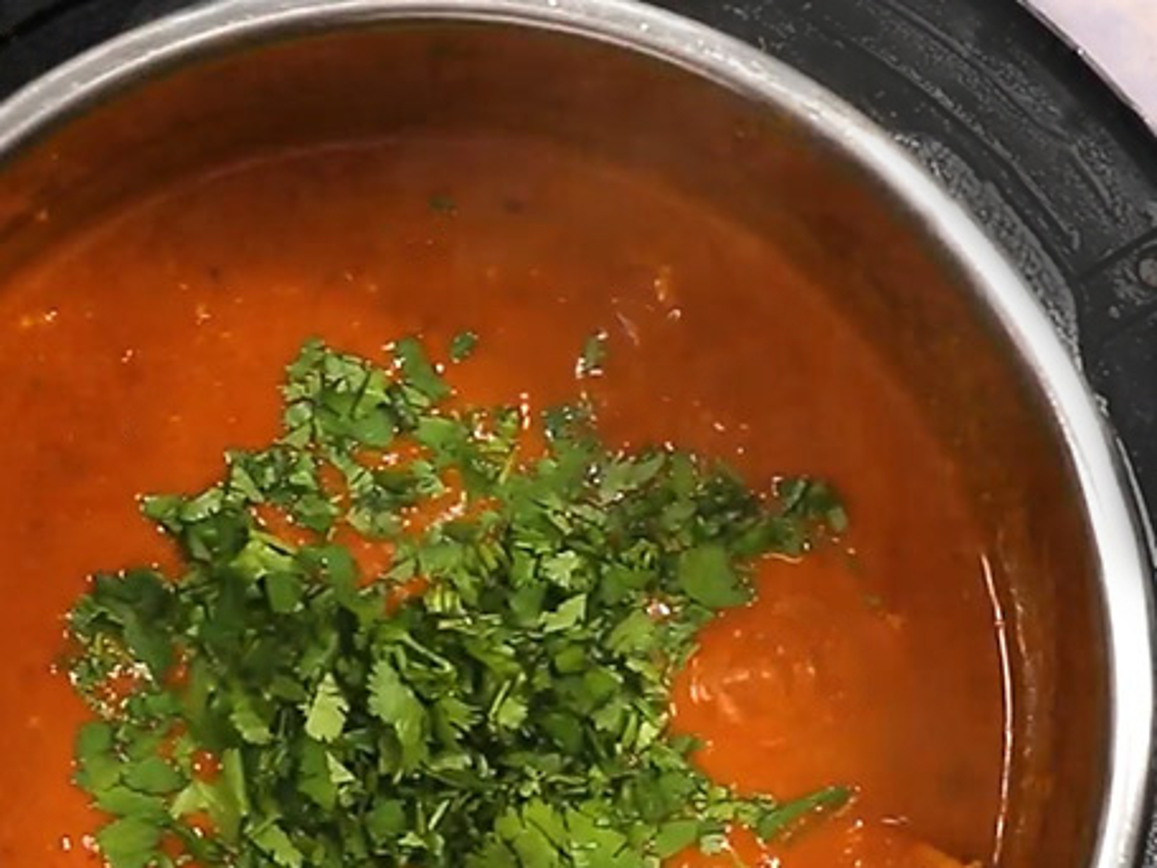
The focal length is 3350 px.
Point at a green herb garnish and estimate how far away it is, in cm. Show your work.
Location: (435, 694)
Endpoints: (77, 648), (838, 793)
Span in the image = sqrt((838 - 77)^2 + (793 - 648)^2) = 775 px
True span ≈ 12.4 cm
Depth = focal length * true span / span in the image = 3350 * 12.4 / 775 = 53.6 cm
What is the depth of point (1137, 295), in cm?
51.7
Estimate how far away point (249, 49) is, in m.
0.518
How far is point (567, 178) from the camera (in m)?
0.556
